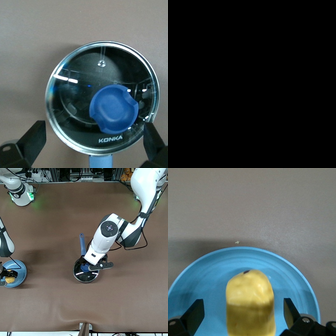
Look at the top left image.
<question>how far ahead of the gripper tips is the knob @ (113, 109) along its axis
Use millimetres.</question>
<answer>Estimated 38 mm.</answer>
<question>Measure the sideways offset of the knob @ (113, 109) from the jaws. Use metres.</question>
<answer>0.020 m right, approximately.</answer>
